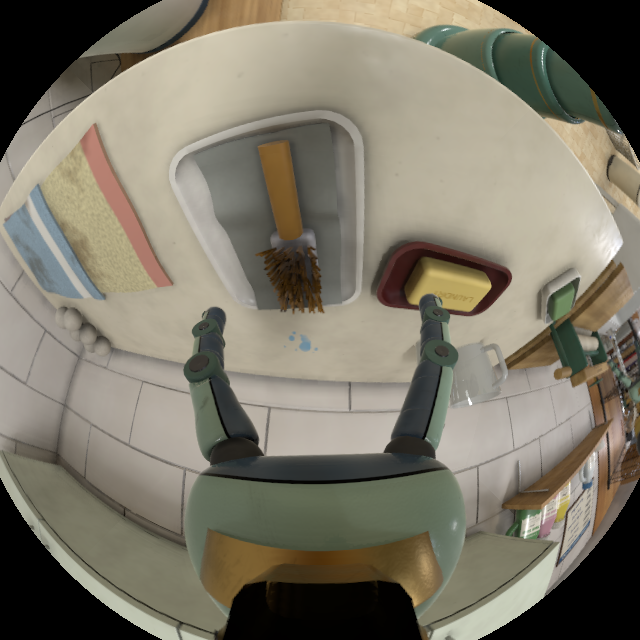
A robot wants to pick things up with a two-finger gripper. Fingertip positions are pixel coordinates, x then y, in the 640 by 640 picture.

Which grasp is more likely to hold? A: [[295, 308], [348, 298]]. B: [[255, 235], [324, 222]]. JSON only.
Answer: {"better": "B", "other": "off_balance"}

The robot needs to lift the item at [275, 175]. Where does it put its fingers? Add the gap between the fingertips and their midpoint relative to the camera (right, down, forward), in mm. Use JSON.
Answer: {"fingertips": [[255, 242], [330, 234]], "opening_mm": 70, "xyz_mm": [-26, -73, 180]}

